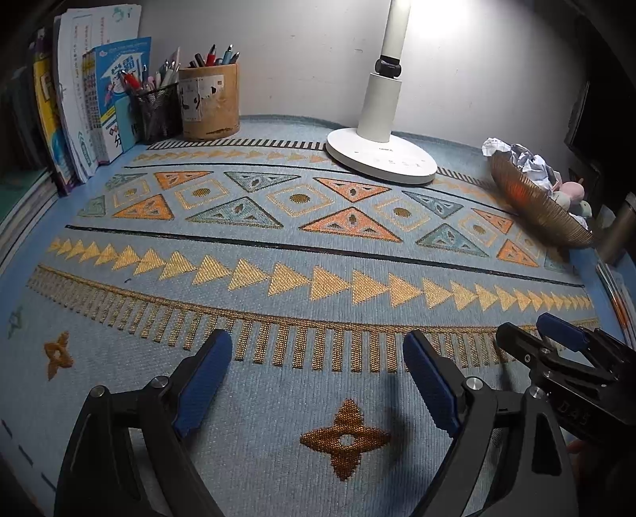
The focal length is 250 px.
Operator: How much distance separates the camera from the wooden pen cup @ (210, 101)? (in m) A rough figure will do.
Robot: Roughly 0.27 m from the viewpoint.
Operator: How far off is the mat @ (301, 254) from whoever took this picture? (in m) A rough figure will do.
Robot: Its depth is about 0.18 m.
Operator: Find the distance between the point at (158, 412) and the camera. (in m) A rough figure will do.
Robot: 0.05 m.
